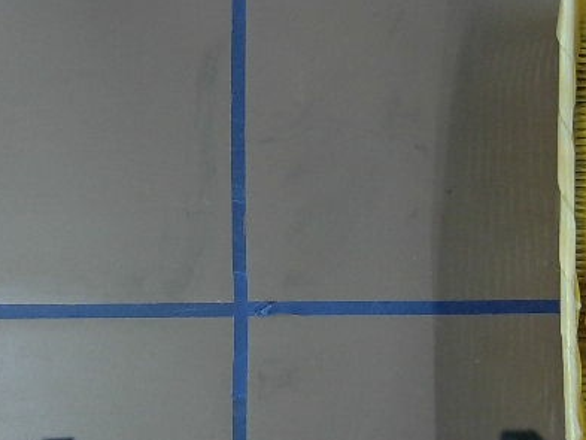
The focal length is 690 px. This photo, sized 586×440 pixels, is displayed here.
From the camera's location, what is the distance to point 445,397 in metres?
0.503

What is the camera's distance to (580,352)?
500 mm

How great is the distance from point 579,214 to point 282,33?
0.246 metres

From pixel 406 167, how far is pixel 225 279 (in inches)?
5.94

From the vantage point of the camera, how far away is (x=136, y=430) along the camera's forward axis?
0.480 metres

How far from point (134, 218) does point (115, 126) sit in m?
0.067

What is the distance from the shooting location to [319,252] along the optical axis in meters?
0.494

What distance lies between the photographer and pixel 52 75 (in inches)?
18.68

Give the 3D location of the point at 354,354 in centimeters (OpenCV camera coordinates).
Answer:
(4.3, 9.5, 49.7)

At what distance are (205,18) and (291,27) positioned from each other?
6.2 centimetres

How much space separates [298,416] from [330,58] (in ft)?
0.834

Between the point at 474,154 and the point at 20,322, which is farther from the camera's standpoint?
the point at 474,154

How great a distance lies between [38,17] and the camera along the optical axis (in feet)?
1.553

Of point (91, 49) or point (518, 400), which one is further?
point (518, 400)

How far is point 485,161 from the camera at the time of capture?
0.507 metres

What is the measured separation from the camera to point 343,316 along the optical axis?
1.627ft

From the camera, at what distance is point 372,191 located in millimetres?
498

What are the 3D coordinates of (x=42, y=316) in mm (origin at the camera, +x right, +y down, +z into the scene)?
(-175, 68, 474)

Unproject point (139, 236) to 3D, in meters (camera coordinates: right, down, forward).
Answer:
(-0.108, 0.012, 0.481)

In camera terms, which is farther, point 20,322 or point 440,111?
point 440,111

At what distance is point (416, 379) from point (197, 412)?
15.6cm
